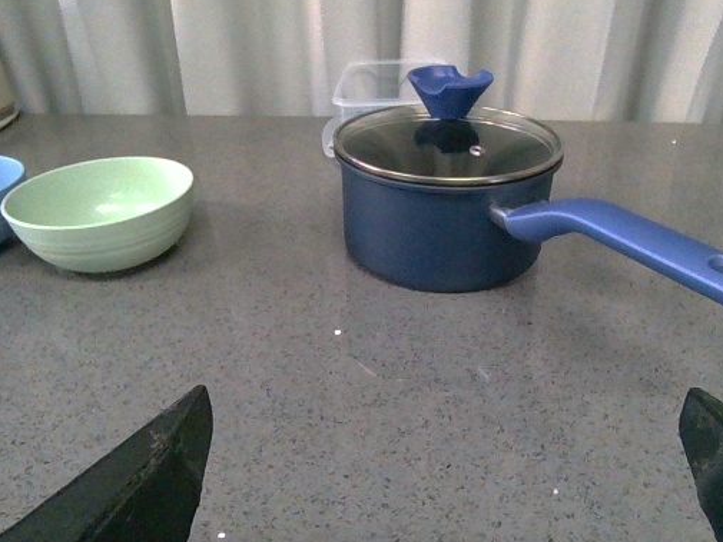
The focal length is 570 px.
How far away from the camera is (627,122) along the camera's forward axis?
769 mm

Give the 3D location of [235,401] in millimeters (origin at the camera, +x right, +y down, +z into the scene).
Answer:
(-71, 74, 327)

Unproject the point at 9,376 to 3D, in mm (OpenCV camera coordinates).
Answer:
(-212, 64, 351)

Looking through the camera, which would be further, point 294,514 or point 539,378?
point 539,378

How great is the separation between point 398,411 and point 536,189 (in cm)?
17.9

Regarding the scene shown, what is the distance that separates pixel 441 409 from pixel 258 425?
0.100m

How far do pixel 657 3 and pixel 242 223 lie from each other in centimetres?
61.6

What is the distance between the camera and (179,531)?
0.089m

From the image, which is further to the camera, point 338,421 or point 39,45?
point 39,45

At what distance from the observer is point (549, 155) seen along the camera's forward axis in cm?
39.9

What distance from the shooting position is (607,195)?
56.7 cm

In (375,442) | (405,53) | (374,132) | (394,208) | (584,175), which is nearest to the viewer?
(375,442)

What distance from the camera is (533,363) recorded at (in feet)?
1.131

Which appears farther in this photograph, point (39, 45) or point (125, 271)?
point (39, 45)

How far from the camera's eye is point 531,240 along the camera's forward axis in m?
0.355

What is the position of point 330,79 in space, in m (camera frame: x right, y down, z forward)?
(-0.042, -0.262, 0.781)

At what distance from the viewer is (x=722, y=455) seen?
8.5cm

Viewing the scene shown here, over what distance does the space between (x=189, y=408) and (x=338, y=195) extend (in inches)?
19.35

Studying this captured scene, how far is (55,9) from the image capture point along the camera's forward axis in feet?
2.545

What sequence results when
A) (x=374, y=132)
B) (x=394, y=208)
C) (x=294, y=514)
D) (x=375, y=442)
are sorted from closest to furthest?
(x=294, y=514)
(x=375, y=442)
(x=394, y=208)
(x=374, y=132)

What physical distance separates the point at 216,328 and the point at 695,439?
1.088 feet

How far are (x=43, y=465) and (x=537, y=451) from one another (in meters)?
0.250

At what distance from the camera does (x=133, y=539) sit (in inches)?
2.99
